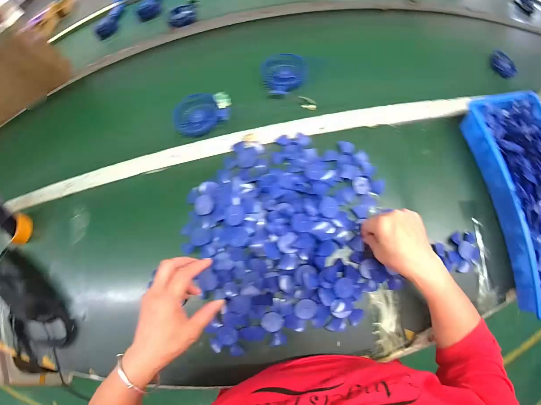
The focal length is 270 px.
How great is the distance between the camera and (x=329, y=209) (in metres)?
0.40

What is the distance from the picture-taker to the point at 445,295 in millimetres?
283

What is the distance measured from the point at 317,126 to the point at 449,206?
0.28m

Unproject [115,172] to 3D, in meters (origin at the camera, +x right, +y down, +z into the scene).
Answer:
(-0.306, -0.056, 0.472)

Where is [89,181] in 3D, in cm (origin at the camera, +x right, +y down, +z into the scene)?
(-37.6, -4.0, 47.2)

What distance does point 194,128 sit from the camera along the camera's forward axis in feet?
1.55

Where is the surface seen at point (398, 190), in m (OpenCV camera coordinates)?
(0.219, -0.019, 0.430)

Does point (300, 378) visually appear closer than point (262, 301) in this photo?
Yes

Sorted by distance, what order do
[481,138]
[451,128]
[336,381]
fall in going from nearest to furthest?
[336,381] < [481,138] < [451,128]

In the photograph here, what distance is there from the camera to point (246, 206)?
408mm

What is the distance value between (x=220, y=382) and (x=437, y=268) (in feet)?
1.23

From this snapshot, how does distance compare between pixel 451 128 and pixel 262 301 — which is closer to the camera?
pixel 262 301

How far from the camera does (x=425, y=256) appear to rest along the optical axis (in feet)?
0.98

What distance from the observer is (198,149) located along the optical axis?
45.7 centimetres

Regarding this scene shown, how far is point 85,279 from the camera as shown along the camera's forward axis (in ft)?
1.39

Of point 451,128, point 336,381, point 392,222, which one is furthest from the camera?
point 451,128

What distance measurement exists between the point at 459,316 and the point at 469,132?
0.34m

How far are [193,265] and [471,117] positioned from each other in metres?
0.53

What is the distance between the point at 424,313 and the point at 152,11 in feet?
3.33

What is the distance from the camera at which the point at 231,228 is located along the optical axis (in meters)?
0.42

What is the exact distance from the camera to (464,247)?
37.9 centimetres

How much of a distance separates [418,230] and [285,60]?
0.40m

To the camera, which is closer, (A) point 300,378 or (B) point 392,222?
(A) point 300,378
